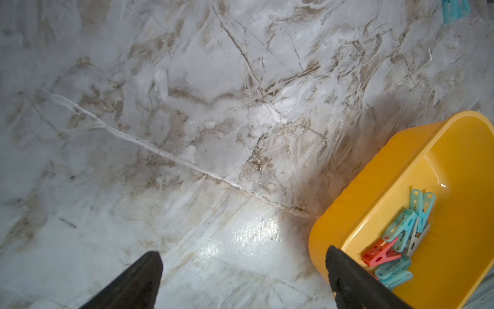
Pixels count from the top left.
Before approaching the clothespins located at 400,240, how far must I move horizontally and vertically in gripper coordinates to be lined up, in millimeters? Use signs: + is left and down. [-220, 118]
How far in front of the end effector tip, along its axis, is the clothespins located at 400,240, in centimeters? 10.7
